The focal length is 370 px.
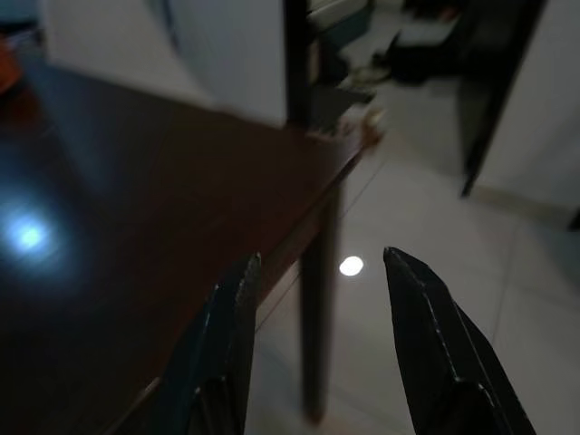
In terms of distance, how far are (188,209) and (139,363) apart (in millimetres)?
142

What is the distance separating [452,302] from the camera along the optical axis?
0.082 meters

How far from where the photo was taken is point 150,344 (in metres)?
0.222

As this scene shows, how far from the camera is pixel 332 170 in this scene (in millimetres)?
359

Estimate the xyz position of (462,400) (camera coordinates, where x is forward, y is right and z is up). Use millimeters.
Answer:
(68, 31, -34)

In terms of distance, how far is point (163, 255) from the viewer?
28.0 cm

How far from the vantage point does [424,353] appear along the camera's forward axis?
7.9 cm

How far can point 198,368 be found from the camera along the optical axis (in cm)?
6.8

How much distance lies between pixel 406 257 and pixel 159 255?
222 mm

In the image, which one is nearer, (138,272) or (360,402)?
(138,272)

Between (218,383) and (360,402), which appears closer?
(218,383)

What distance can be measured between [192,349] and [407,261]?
0.058 metres

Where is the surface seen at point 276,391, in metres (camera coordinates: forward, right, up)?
(0.873, -0.040, -0.411)

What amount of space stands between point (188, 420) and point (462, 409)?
5.0cm

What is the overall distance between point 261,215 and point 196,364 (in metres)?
0.246

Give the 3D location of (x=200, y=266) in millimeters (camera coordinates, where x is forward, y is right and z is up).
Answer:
(270, -68, -36)

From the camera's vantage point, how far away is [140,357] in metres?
0.216

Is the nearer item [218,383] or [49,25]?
[218,383]

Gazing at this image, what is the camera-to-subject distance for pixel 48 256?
28.2cm

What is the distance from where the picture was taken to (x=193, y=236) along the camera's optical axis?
0.968 feet

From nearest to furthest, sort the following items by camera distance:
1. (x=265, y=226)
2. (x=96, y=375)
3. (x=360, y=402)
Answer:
(x=96, y=375) < (x=265, y=226) < (x=360, y=402)

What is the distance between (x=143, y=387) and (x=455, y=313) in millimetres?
186

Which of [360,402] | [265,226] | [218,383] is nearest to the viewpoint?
[218,383]
